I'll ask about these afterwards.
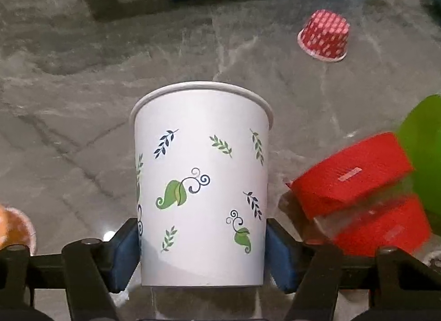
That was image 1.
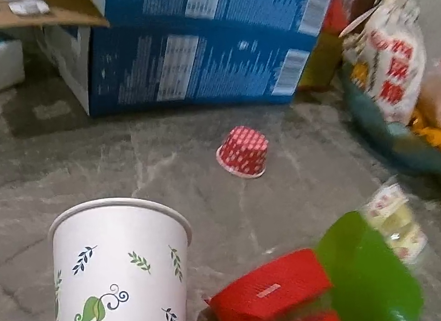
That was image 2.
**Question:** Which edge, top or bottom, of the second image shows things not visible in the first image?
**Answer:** top

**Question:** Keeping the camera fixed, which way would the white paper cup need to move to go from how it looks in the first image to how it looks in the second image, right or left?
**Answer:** left

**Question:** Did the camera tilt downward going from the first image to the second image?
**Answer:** no

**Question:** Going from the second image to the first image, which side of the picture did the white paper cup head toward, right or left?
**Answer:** right

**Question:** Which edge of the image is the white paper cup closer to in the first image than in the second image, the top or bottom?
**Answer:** top

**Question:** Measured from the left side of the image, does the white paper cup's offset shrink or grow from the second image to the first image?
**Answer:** grow

